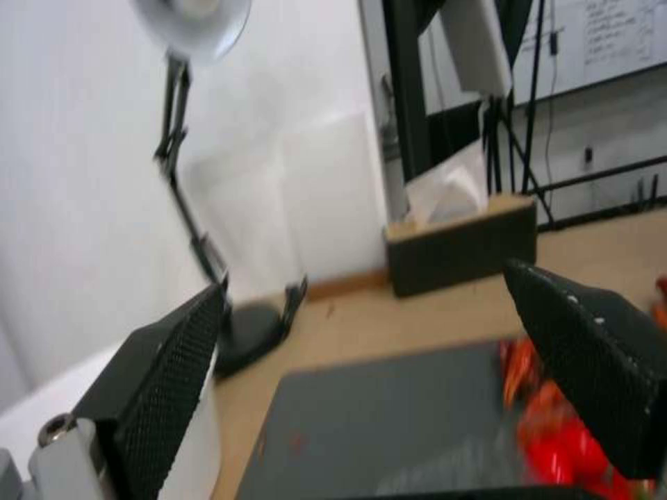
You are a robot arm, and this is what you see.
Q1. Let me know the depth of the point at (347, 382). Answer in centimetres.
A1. 41 cm

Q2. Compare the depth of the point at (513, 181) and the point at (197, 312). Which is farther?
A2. the point at (513, 181)

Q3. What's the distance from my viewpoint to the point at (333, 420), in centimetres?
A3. 36 cm

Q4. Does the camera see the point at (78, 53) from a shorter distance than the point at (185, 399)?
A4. no

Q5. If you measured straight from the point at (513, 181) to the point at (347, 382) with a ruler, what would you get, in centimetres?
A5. 229 cm

